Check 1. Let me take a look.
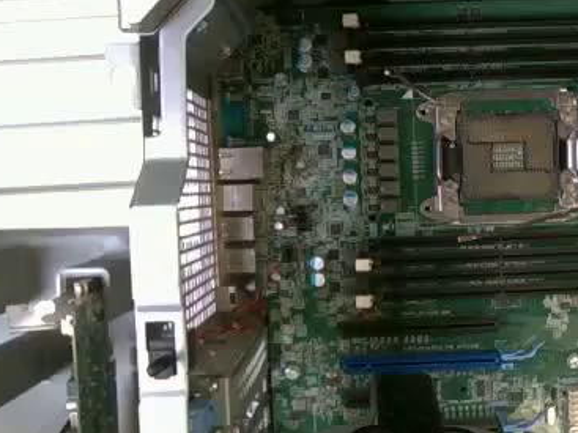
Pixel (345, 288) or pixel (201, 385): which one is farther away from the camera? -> My answer is pixel (345, 288).
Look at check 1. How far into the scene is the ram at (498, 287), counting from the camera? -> I'd say 13.7 inches.
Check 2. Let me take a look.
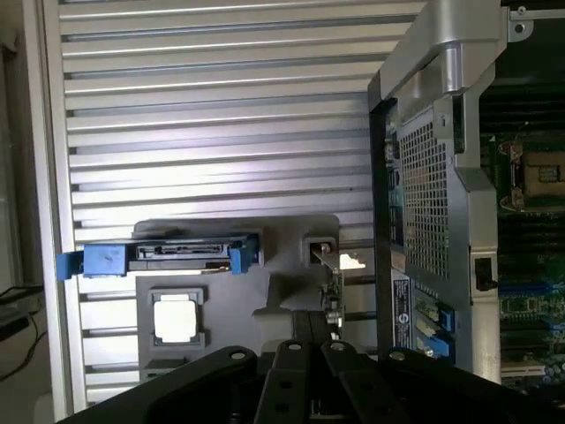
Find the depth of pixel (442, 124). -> About 8.6 inches.
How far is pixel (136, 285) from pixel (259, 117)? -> Best guess: 8.8 inches.
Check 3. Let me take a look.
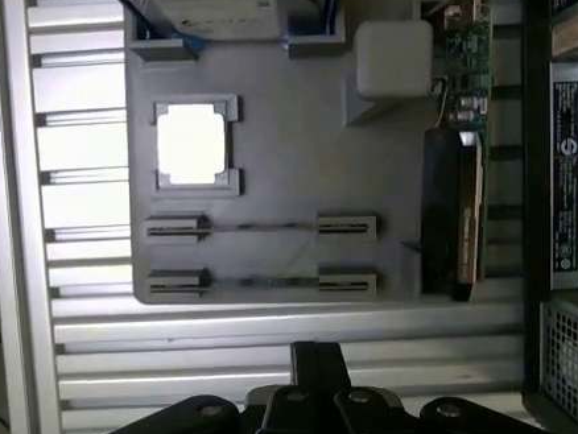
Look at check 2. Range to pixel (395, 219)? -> It's roughly 13.3 inches from the lens.
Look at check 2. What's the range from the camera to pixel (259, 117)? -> Close to 14.7 inches.
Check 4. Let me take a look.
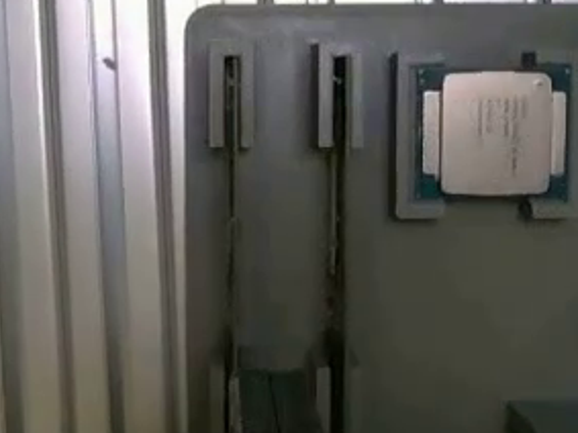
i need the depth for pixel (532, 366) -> Roughly 12.2 inches.
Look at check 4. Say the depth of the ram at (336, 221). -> About 11.4 inches from the camera.
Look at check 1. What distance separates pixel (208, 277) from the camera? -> Estimated at 12.3 inches.
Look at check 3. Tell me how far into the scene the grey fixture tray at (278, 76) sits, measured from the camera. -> Close to 13.1 inches.
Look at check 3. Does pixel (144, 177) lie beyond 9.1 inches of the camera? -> Yep
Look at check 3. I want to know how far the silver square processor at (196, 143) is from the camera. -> Depth: 12.8 inches.
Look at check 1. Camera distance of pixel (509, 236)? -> The camera is 13.6 inches from pixel (509, 236).
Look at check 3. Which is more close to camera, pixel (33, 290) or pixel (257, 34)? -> That's pixel (257, 34).
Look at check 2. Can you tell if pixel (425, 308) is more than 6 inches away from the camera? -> Yep
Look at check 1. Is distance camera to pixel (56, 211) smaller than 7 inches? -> Nope
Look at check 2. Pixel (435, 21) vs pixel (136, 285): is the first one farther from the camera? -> Nope
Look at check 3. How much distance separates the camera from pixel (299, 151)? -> Depth: 13.3 inches.
